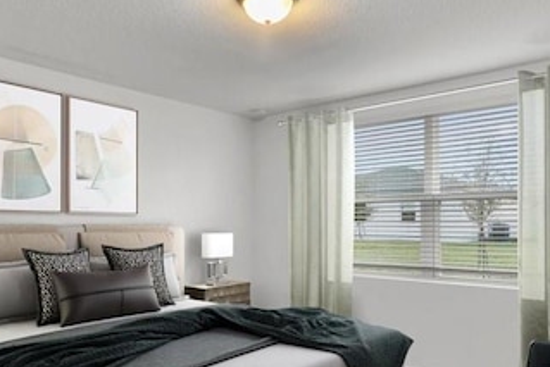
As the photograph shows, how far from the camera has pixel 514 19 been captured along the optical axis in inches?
118

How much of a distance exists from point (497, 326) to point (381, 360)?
165 centimetres

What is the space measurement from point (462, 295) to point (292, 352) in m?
2.13

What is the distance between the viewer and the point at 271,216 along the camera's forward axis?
521cm

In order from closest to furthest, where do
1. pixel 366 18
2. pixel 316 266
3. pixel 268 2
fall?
pixel 268 2 → pixel 366 18 → pixel 316 266

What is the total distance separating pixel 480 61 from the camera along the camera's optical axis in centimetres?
370

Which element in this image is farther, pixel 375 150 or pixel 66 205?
pixel 375 150

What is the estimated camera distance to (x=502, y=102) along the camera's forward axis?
13.0 ft

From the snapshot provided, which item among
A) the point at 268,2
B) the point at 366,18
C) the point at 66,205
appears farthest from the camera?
the point at 66,205

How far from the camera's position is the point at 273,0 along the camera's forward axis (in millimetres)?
2406

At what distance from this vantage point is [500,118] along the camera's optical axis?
13.1 feet

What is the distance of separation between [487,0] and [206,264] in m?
3.23

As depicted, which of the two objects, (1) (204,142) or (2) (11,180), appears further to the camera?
(1) (204,142)

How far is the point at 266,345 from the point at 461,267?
230cm

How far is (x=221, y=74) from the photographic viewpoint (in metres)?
3.85

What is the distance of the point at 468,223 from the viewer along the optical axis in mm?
4090

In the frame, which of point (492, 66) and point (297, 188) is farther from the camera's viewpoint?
point (297, 188)

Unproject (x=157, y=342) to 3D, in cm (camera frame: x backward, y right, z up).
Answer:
(-225, -58, -78)

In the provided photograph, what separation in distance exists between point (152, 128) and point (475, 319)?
3141 mm

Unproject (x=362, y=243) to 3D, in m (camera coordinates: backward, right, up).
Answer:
(-4.62, 0.81, -0.59)

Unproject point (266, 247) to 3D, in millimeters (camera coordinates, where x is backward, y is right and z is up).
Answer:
(-5209, -111, -709)

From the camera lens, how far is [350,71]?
151 inches

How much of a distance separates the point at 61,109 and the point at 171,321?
201cm
